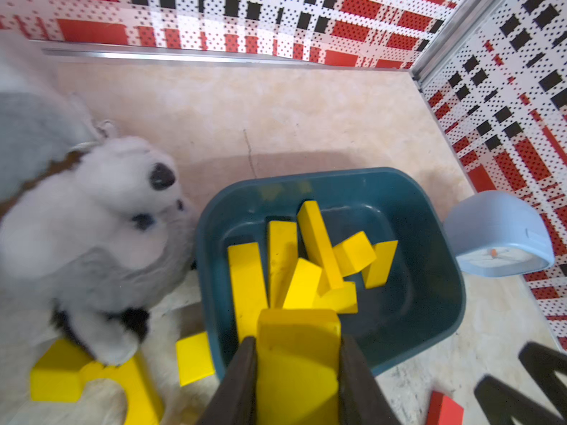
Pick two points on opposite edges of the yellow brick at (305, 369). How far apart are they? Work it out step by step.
Real size ≈ 2.6 cm
Edge pixels: (257, 369), (338, 370)
Apparent size = √((338 − 257)² + (370 − 369)²) = 81 px
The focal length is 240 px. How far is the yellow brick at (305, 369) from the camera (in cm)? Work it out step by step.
Distance from the camera = focal length × real size ÷ apparent size = 240 × 2.6 ÷ 81 = 7.7 cm
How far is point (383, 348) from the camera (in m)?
0.219
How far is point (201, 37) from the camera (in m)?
0.343
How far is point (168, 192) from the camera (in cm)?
16.4
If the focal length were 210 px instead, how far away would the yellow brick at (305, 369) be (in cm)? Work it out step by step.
Distance from the camera = focal length × real size ÷ apparent size = 210 × 2.6 ÷ 81 = 6.7 cm
